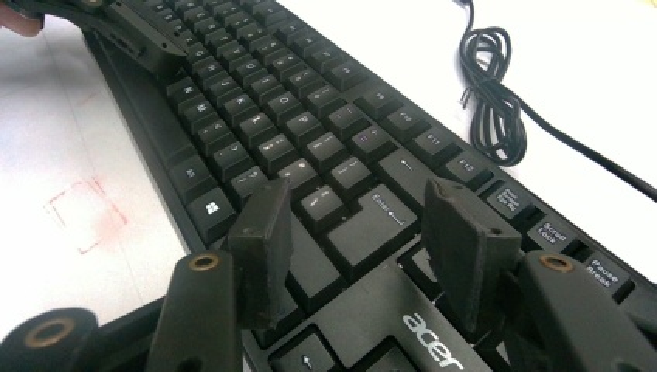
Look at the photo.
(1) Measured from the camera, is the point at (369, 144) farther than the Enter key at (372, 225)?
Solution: yes
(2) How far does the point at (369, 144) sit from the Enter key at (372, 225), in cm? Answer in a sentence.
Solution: Going straight from the Enter key at (372, 225) to the point at (369, 144) covers 4.1 cm.
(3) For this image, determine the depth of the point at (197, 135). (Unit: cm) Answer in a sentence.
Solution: Along the camera's viewing axis, the point at (197, 135) is 16.8 cm out.
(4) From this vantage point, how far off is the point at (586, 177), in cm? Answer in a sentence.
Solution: The point at (586, 177) has a depth from the camera of 16.7 cm.
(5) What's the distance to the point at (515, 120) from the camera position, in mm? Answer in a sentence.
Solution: In camera coordinates, the point at (515, 120) has a depth of 158 mm.
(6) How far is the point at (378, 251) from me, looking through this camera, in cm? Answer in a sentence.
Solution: The estimated depth of the point at (378, 251) from the camera is 12.8 cm.
